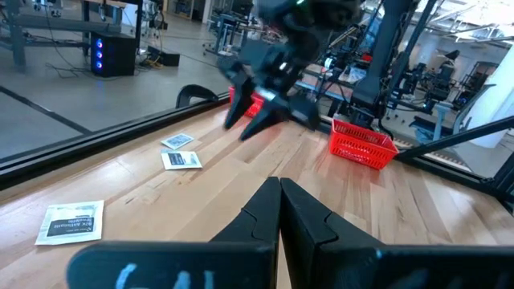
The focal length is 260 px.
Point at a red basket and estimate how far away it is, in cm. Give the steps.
Position in the image: (363, 145)
Opposite edges: (330, 136), (395, 156)
Size in pixels = √((395 − 330)² + (156 − 136)²) = 68 px
Physical size ≈ 15.0 cm
Distance = focal length × physical size ÷ size in pixels = 260 × 15.0 ÷ 68 = 57.4 cm
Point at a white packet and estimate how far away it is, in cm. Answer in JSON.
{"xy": [72, 221], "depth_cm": 26.8}
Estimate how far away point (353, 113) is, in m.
0.708
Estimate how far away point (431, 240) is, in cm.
40.5
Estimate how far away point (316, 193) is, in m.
0.444
